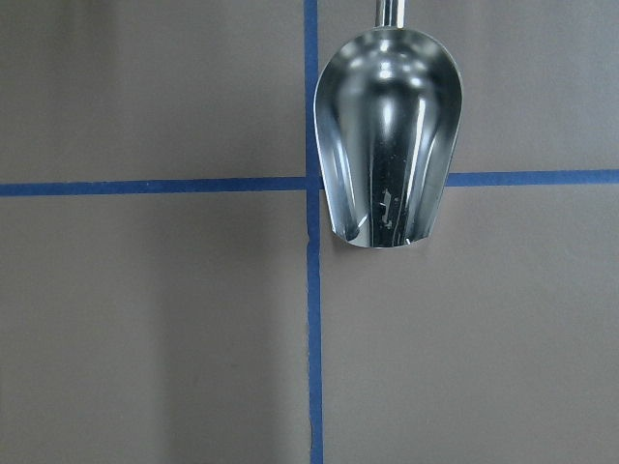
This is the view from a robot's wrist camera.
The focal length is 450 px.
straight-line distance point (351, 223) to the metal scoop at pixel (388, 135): 0.066 metres
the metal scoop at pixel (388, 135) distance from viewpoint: 0.304 metres
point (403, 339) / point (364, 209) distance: 0.105 metres
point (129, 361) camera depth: 0.349 metres
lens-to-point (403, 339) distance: 0.338 metres
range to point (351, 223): 0.320 metres
